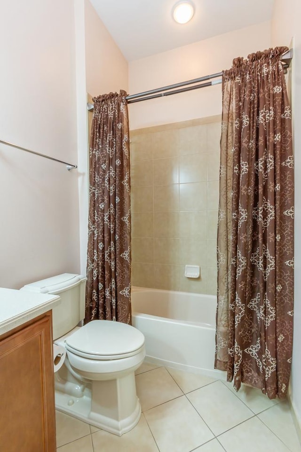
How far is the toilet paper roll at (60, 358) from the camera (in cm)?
119.2
